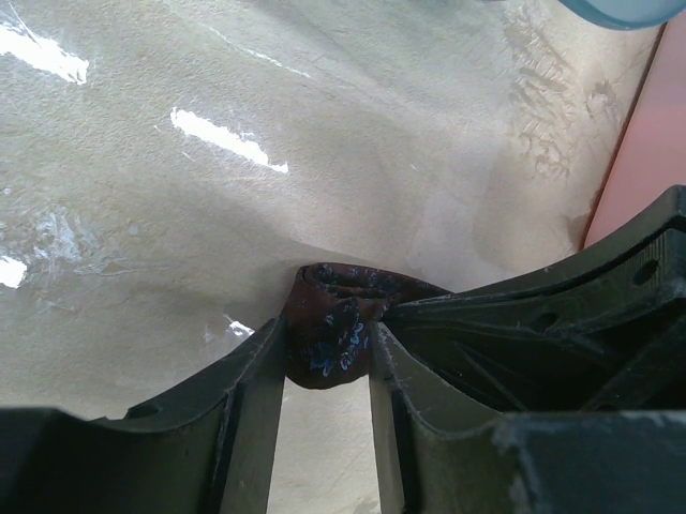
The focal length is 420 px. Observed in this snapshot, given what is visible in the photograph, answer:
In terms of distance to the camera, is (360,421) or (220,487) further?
(360,421)

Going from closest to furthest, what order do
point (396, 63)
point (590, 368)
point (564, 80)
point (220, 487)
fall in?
1. point (220, 487)
2. point (590, 368)
3. point (396, 63)
4. point (564, 80)

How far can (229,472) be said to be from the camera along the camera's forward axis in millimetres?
75

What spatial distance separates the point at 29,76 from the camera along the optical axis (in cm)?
11.9

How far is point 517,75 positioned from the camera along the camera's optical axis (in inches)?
8.50

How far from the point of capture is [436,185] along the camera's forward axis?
20.4cm

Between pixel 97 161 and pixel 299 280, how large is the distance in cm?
7.9

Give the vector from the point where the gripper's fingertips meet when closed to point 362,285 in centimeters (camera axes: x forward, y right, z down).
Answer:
(3.3, 1.4, -1.4)

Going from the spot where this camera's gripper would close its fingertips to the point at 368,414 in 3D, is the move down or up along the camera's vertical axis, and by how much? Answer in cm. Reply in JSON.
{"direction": "down", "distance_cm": 5.5}

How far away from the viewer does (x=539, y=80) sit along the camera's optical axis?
0.23 meters

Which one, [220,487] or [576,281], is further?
[576,281]

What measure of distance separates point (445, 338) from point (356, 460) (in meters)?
0.10

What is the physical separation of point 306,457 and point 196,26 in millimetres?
186

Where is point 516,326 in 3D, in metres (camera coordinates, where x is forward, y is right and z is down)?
(0.136, 0.054, 0.021)

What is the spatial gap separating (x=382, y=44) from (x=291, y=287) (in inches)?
4.27

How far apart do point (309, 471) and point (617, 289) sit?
160mm

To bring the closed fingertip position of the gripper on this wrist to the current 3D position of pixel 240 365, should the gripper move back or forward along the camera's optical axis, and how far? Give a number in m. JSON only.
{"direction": "back", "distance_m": 0.049}

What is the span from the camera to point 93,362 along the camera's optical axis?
0.14m

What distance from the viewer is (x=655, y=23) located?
132mm

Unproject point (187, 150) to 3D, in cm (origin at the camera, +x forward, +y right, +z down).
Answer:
(14.4, -5.7, -3.8)

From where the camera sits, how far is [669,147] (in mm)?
243

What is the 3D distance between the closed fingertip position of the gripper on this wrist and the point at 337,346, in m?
0.01

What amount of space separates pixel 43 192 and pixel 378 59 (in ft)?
0.43

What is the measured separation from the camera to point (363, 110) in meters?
0.18

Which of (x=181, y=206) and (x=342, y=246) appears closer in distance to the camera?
(x=181, y=206)

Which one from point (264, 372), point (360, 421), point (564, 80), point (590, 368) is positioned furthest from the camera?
point (564, 80)

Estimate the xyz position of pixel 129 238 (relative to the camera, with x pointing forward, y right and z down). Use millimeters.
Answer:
(141, -75, -8)
